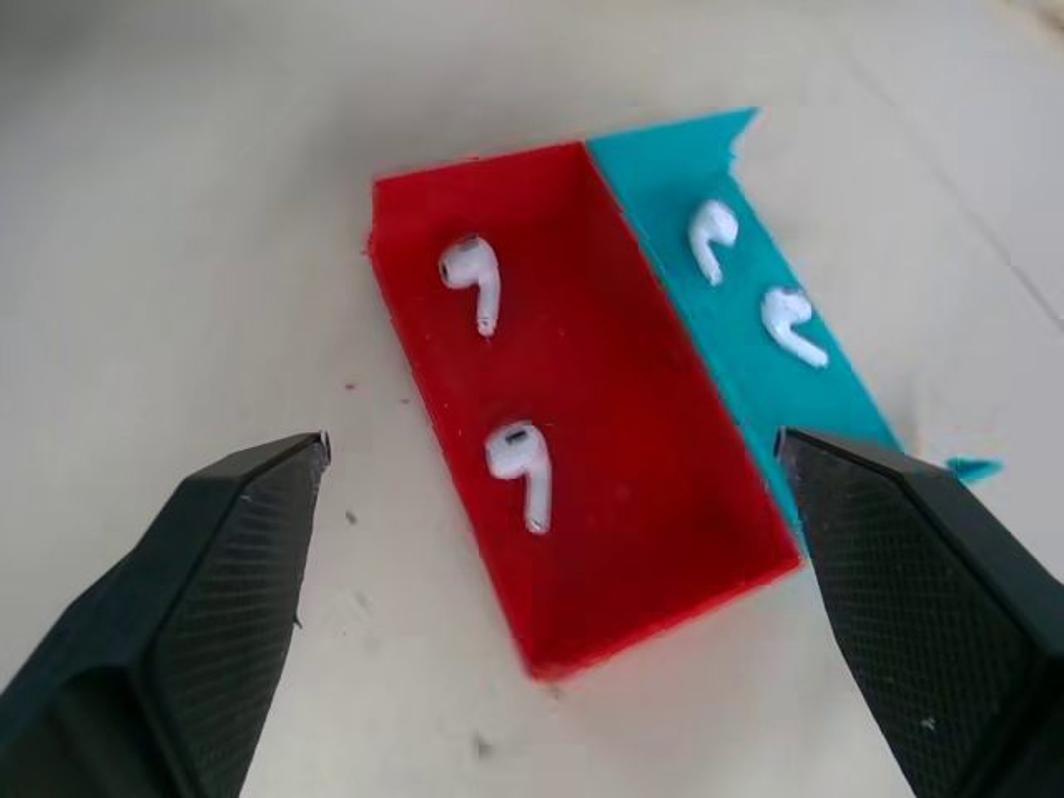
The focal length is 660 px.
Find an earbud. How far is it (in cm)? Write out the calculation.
Position in the image: (516, 448)
Endpoints: (510, 424), (534, 532)
Size in pixels = √((534 − 510)² + (532 − 424)²) = 111 px
Actual size ≈ 3.5 cm
Distance from the camera = focal length × actual size ÷ size in pixels = 660 × 3.5 ÷ 111 = 20.8 cm
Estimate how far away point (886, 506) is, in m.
0.075
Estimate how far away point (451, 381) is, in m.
0.224
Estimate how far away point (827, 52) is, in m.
0.335
